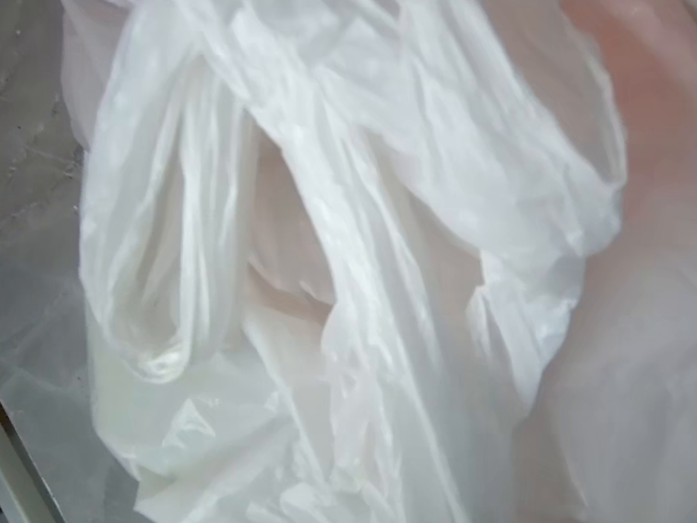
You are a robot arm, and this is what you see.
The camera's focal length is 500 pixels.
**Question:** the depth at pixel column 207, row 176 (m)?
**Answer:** 0.092 metres

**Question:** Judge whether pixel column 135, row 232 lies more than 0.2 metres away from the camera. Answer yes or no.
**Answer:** no

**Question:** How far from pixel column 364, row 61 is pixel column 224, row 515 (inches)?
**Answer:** 3.7 inches

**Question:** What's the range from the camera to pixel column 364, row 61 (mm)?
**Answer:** 66 millimetres

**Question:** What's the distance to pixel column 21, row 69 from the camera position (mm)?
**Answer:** 318 millimetres

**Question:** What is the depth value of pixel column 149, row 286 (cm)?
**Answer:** 11.0 centimetres

